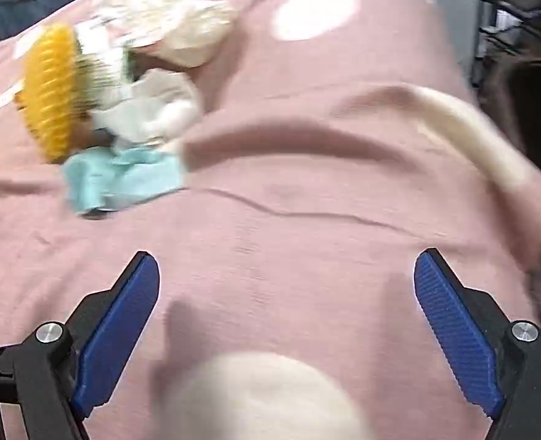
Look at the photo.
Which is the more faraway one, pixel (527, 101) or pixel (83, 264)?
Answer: pixel (527, 101)
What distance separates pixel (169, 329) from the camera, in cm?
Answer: ~12.9 cm
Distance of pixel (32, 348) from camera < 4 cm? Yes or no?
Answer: no
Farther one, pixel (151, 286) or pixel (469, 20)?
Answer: pixel (469, 20)
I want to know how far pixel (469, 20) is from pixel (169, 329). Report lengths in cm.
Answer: ~139.8 cm
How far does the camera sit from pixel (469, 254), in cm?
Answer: ~13.4 cm
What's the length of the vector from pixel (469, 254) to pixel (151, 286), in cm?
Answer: ~11.6 cm
